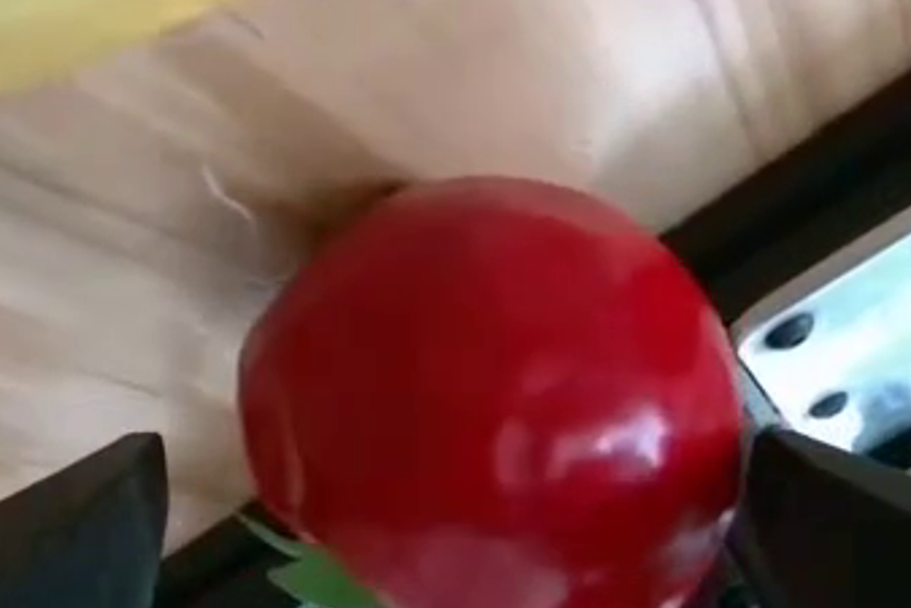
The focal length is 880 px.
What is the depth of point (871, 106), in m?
0.156
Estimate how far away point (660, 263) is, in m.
0.106
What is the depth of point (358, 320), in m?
0.104
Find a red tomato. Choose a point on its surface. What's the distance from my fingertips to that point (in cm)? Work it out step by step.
Where the fingertips would meet: at (476, 470), depth ≈ 10.9 cm
Red tomato: at (487, 374), depth ≈ 9.6 cm
Ahead = object depth - fingertip depth = 9.6 - 10.9 = -1.3 cm
Right of the fingertips ≈ 0.0 cm
Down from the fingertips ≈ -1.3 cm
Straight-line distance = √(ahead² + right² + down²) = √((-1.3)² + 0.0² + (-1.3)²) = 1.8 cm
